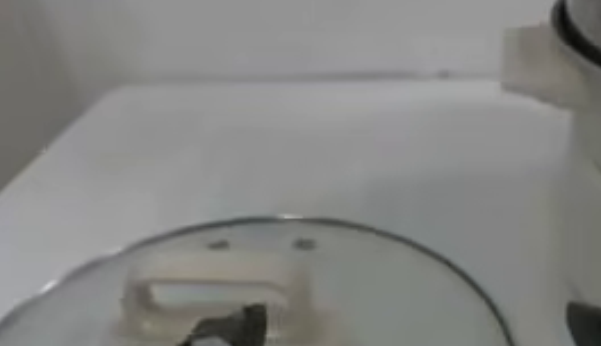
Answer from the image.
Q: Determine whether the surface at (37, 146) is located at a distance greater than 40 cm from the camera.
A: Yes
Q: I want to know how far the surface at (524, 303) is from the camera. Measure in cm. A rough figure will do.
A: 41 cm, roughly.
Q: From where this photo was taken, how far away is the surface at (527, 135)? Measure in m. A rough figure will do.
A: Estimated at 0.58 m.
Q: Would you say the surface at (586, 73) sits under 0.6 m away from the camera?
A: Yes
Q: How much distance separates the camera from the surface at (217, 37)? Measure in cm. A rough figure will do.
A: Estimated at 73 cm.
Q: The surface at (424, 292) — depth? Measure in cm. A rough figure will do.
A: Roughly 42 cm.
